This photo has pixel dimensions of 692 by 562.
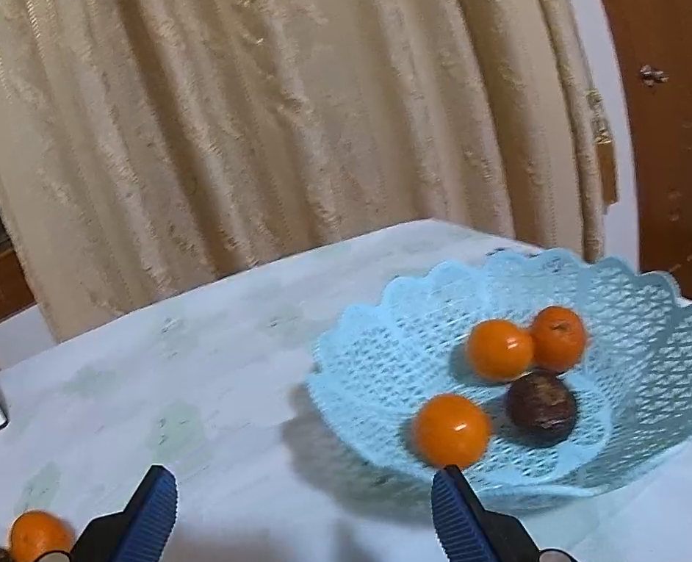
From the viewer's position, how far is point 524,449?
0.20m

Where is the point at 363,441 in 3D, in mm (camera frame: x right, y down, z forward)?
(8, 67, 181)

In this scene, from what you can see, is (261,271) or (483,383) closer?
(483,383)

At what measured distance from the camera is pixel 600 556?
13.4cm

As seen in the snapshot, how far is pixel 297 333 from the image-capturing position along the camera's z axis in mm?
393

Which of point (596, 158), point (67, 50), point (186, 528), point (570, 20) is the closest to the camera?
point (186, 528)

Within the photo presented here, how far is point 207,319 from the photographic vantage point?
47.8 centimetres

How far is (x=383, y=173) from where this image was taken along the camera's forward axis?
2.861ft

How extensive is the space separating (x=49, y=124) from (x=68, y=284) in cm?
27.9

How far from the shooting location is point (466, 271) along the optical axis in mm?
308

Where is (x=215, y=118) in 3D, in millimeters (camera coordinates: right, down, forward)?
(-218, -291, 734)

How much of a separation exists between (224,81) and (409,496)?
73.7 centimetres

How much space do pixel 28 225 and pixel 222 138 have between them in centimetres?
36.1

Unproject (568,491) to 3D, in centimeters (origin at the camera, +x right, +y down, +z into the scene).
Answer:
(7.3, 6.3, 12.0)

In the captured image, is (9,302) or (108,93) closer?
(108,93)

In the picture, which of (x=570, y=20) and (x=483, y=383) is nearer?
(x=483, y=383)

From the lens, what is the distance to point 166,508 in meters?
0.10

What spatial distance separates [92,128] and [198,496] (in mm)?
571

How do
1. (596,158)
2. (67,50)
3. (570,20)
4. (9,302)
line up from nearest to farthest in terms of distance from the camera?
(67,50) → (9,302) → (596,158) → (570,20)

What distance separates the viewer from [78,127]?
590mm

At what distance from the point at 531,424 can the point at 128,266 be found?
2.143 ft

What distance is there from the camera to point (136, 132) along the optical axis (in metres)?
0.69

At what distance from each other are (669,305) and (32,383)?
0.60 m
